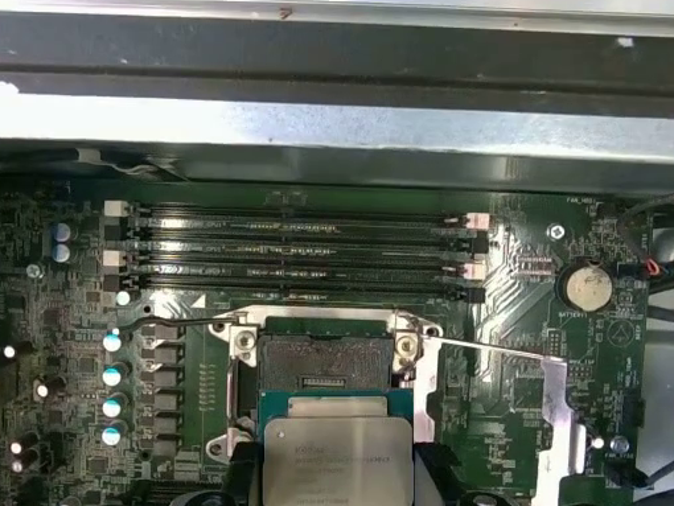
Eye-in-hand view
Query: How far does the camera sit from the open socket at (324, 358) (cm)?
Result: ~22.9 centimeters.
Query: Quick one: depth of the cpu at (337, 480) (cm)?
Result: ~14.9 centimeters.
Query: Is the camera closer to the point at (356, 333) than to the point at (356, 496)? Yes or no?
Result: No.
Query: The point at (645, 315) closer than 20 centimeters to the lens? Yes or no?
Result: No.
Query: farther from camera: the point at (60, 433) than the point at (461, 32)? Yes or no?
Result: Yes.
